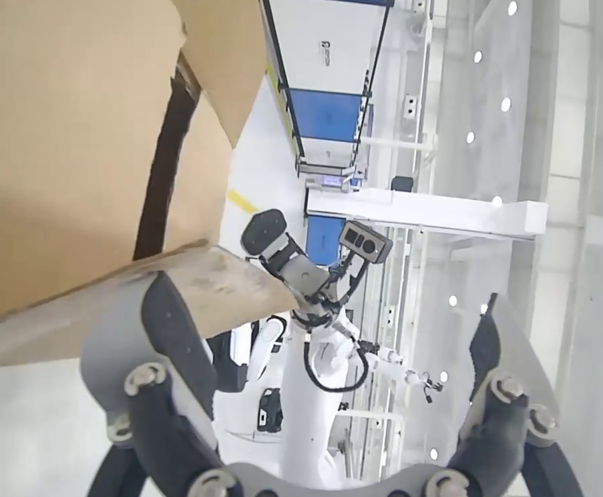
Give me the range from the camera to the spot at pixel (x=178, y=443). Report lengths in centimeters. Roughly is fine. 7 centimeters
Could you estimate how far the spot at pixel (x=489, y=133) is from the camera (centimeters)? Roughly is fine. 570 centimeters
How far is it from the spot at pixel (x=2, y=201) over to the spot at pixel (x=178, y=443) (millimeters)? 135 millimeters
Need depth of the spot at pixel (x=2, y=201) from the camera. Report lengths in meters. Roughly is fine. 0.14 meters
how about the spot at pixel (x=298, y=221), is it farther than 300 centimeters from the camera yes
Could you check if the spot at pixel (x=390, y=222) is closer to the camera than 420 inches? yes
